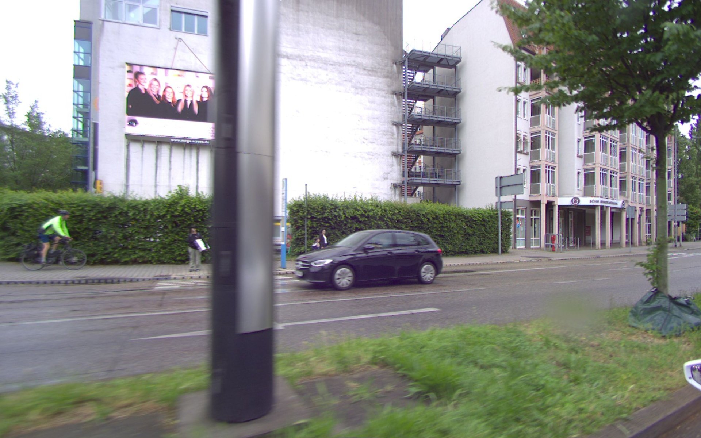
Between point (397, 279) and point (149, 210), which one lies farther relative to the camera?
point (149, 210)

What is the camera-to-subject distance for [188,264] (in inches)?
510

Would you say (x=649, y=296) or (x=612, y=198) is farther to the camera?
(x=612, y=198)

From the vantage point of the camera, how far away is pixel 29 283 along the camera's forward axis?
32.2ft

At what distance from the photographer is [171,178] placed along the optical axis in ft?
96.1

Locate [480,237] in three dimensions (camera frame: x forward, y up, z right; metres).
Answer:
(22.30, -0.97, 7.90)

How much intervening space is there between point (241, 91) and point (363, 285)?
301 inches

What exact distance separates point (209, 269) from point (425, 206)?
11540 millimetres

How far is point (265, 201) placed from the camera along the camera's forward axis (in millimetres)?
2372

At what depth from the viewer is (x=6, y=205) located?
13831 millimetres

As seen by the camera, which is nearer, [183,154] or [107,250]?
[107,250]

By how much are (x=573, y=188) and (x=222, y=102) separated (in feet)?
115

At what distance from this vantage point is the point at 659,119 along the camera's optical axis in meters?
5.24

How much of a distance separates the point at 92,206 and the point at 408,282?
39.4 ft

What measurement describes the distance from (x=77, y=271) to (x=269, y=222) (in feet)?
40.2

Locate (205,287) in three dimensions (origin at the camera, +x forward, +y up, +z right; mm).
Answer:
(15113, -2653, -6204)

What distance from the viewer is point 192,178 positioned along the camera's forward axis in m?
29.7

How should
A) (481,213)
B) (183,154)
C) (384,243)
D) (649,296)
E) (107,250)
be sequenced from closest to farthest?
(649,296), (384,243), (107,250), (481,213), (183,154)

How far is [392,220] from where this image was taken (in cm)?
1883

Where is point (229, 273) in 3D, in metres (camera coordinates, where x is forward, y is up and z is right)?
(12.59, -1.74, -4.33)

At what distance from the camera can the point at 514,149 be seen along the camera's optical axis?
29.6 m

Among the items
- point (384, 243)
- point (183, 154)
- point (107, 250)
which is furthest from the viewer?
point (183, 154)

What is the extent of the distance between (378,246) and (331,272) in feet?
4.82
